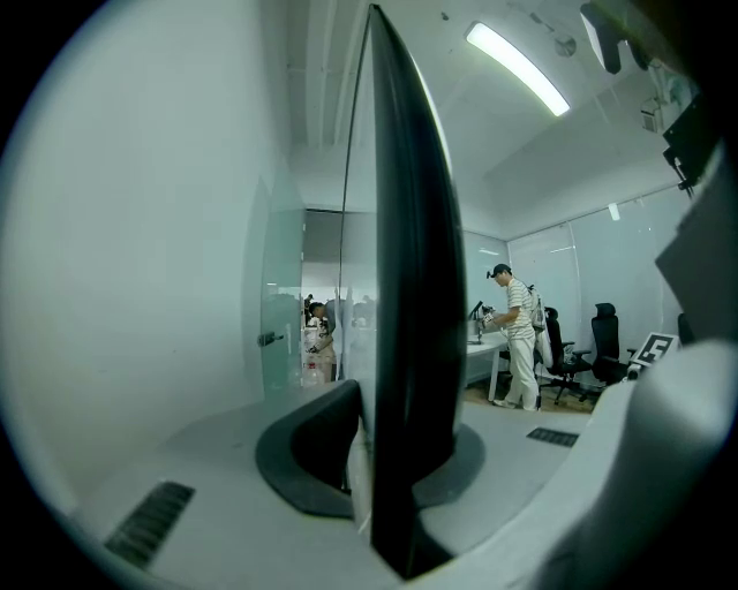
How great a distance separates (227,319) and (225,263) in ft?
0.945

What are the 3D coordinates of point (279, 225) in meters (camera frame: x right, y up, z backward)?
(-0.724, 0.554, -1.258)

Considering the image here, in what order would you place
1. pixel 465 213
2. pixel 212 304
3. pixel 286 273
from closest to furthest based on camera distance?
pixel 212 304, pixel 286 273, pixel 465 213

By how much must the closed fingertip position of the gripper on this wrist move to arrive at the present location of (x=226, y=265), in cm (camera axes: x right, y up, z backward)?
(-73.7, 19.8, -62.6)

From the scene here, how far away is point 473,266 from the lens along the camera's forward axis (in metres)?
2.256

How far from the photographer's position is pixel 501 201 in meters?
2.356

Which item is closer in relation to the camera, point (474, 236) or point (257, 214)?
point (257, 214)

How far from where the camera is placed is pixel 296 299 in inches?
63.84

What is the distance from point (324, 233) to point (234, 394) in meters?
1.760

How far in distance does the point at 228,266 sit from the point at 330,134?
208.1 centimetres

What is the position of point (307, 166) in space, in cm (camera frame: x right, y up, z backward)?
(-76.3, 156.4, -178.7)

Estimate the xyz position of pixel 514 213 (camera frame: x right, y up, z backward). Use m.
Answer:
(2.325, 1.288, -2.168)

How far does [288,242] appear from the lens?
1.437 m

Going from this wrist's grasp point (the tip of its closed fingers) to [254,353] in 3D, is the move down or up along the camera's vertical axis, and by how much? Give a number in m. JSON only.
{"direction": "down", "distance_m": 0.317}

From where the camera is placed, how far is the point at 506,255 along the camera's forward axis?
2424mm

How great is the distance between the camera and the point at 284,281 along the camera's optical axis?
4.481 feet

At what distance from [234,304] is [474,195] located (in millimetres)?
3271

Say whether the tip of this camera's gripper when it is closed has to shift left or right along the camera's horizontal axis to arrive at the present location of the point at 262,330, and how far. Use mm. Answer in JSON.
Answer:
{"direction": "left", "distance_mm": 721}

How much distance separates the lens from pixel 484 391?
1.883 meters

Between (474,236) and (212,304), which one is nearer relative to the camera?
(212,304)

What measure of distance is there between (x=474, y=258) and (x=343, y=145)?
238.7cm

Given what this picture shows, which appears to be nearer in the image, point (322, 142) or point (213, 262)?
point (213, 262)

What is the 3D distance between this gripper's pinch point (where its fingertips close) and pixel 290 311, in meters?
1.539

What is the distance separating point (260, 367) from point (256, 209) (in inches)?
40.91

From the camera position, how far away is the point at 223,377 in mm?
658

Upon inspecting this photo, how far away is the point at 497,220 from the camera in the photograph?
2409mm

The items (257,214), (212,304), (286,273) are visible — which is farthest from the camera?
(286,273)
